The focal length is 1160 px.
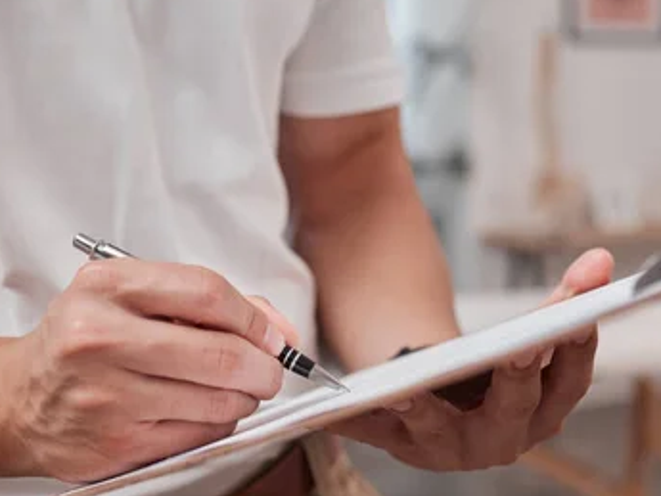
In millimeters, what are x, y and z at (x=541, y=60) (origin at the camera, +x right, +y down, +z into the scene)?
(810, -723, 4392)

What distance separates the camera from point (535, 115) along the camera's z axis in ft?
14.5

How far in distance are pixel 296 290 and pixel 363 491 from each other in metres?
0.16

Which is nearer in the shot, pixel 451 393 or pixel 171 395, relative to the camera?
pixel 171 395

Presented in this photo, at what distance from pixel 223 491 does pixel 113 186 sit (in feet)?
0.68

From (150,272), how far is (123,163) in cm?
20

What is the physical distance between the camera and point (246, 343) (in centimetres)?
53

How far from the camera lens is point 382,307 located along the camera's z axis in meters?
0.82

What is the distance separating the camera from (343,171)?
871mm

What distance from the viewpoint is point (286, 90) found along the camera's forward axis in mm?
841

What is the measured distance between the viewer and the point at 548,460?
2.82m

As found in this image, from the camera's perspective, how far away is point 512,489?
346 cm

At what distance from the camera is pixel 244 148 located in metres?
0.74

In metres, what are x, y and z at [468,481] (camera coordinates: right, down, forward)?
(0.42, 0.72, 3.56)

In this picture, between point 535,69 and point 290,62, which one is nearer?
point 290,62

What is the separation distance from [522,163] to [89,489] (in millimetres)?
4047

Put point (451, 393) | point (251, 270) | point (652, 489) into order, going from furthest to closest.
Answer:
point (652, 489), point (251, 270), point (451, 393)

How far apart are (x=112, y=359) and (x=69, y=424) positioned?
44 mm

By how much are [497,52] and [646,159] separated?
2.58 feet

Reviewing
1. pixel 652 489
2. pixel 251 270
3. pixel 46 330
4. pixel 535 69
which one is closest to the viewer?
pixel 46 330

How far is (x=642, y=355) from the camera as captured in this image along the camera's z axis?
2402mm

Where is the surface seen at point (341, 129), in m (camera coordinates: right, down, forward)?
(0.01, -0.09, 0.85)

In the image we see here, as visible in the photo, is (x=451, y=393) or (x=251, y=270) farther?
(x=251, y=270)
